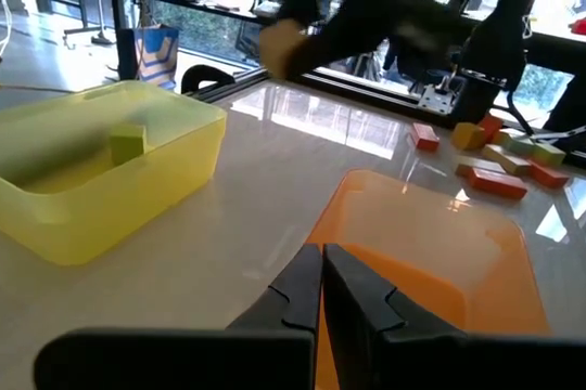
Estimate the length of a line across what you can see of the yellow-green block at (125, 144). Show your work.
Actual span ≈ 2.7 cm
Opposite edges: (110, 144), (145, 144)
Span in the image = 145 − 110 = 35 px
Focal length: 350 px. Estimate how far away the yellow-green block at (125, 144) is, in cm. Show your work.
Distance = focal length × actual span ÷ span in the image = 350 × 2.7 ÷ 35 = 27.0 cm
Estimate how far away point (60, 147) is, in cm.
31.1
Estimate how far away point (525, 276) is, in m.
0.21
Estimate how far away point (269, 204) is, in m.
0.33
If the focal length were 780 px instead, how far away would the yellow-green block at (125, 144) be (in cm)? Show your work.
Distance = focal length × actual span ÷ span in the image = 780 × 2.7 ÷ 35 = 60.2 cm
